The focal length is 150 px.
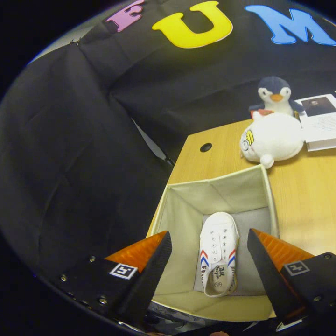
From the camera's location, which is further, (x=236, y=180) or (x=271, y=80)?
(x=271, y=80)

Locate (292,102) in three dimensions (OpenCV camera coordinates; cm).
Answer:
(36.9, -25.3, 32.4)

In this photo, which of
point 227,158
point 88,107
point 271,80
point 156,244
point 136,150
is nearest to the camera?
point 156,244

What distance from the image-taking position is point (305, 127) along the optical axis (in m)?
0.28

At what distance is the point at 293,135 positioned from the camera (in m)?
0.28

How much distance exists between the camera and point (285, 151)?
29.8 centimetres

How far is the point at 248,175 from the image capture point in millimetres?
219

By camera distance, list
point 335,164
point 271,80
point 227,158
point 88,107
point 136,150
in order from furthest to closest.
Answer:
point 136,150 > point 88,107 > point 227,158 > point 271,80 > point 335,164

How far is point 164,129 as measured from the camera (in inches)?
36.92

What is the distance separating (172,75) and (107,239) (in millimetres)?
979

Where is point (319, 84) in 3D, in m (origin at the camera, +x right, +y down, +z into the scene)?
(0.597, -0.448, 0.304)

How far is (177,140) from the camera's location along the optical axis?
0.98 meters

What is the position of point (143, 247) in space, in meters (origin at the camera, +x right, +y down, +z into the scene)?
(-0.025, 0.076, 0.114)

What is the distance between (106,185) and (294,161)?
0.80 meters

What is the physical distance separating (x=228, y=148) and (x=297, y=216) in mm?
372

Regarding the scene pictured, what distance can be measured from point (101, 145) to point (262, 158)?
0.75 m

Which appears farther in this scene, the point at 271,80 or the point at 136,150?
the point at 136,150

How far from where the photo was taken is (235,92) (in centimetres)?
58.6

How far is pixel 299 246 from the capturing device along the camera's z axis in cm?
18.6

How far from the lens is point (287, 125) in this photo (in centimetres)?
29.2

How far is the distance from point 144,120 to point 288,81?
841 mm

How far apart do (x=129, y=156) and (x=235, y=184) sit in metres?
0.73

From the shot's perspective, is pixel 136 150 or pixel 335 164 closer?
pixel 335 164
